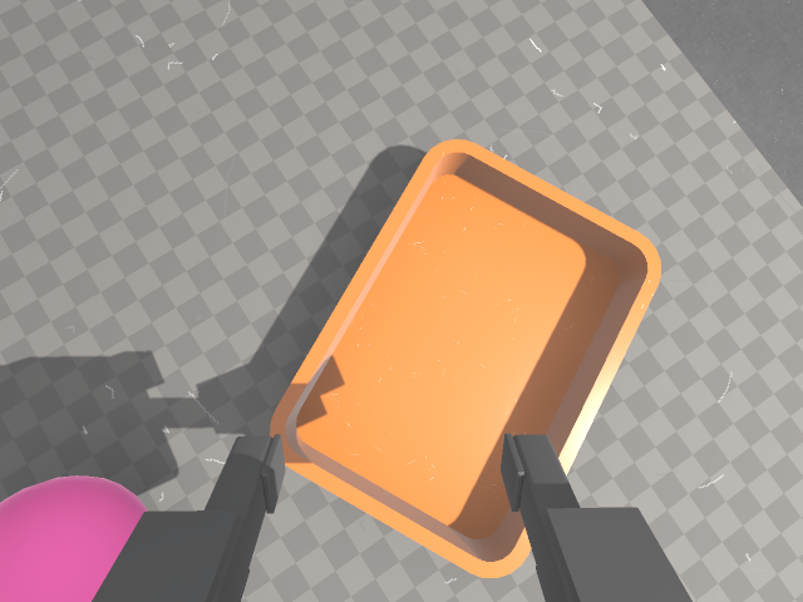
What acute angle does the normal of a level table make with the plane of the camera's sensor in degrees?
82

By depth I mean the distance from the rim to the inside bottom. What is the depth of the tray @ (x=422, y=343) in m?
0.025

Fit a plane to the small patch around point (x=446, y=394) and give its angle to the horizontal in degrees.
0

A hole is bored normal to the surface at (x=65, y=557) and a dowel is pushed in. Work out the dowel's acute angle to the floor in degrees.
52

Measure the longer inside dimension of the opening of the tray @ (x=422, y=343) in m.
0.149

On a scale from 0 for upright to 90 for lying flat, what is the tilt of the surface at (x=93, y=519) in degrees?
27

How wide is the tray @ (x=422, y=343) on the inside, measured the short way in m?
0.106

